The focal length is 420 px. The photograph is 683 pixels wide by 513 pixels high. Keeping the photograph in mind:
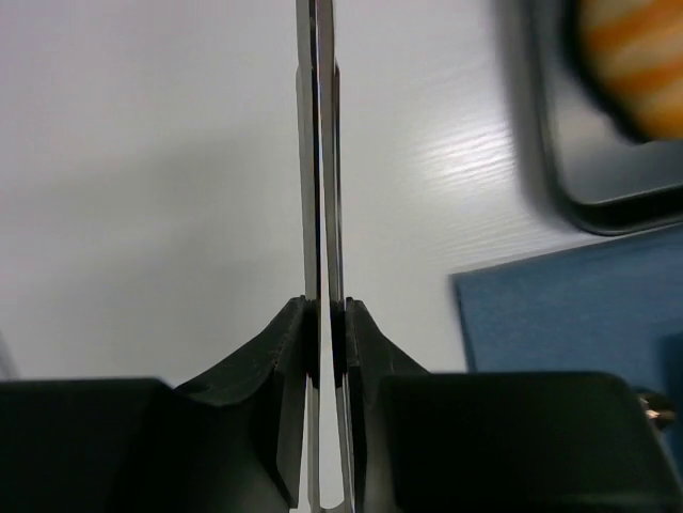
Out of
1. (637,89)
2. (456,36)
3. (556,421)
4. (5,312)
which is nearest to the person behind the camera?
(556,421)

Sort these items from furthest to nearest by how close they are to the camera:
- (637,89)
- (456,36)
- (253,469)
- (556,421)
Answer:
1. (456,36)
2. (637,89)
3. (253,469)
4. (556,421)

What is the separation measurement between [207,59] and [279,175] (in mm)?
81

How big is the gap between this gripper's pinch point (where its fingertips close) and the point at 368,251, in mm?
127

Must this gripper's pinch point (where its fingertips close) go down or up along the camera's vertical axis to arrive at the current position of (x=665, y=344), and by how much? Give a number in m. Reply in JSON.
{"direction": "down", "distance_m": 0.040}

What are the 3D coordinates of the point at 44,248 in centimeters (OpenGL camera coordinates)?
(-20.4, 0.6, -28.0)

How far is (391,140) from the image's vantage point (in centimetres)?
25.9

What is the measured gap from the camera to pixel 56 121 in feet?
0.86

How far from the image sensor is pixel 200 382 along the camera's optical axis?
0.08 meters

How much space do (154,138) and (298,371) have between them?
8.58 inches

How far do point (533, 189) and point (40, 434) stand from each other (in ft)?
0.90

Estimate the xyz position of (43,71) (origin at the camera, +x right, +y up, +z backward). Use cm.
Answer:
(-18.8, 11.5, -25.7)

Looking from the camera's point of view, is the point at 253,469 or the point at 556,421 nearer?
the point at 556,421

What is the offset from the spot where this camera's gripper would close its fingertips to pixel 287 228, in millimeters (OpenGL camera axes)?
(-31, 37, -122)

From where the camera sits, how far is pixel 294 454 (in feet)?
0.33

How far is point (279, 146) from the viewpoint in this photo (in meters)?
0.26

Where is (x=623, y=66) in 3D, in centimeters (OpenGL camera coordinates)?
(14.6, 9.9, -21.7)

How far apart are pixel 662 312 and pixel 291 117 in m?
0.27

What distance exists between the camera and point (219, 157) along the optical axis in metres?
0.26

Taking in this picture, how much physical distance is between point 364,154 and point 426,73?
0.06 meters

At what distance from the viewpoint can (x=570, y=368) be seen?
11.10 inches

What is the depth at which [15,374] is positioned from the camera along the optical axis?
0.30m

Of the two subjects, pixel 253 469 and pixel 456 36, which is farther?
pixel 456 36

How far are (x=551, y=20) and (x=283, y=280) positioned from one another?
8.86 inches

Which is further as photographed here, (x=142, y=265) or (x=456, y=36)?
(x=142, y=265)

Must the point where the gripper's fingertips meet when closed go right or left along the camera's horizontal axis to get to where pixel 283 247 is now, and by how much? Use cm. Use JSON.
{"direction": "left", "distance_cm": 3.4}

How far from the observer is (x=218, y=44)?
0.822ft
